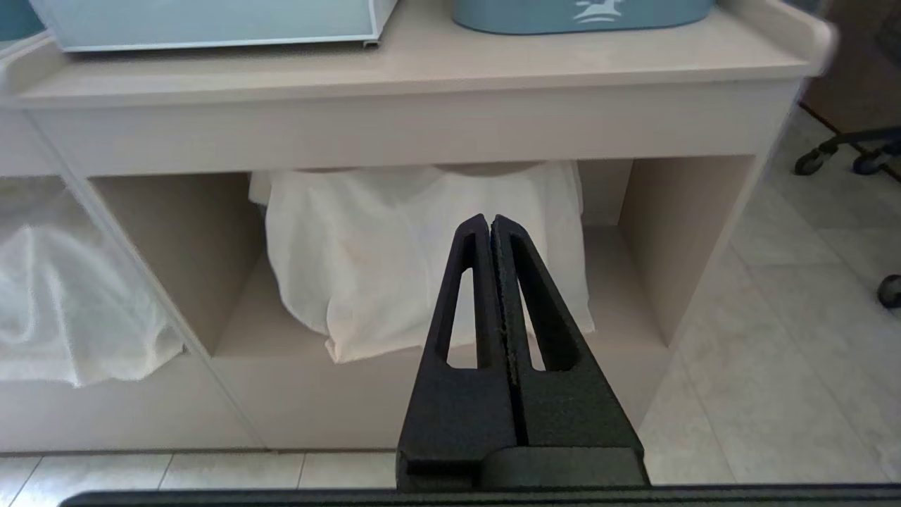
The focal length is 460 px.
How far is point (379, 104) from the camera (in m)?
0.49
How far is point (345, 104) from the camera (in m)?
0.49
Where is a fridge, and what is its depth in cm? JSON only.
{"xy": [212, 22], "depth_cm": 51.0}
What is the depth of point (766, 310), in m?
1.33
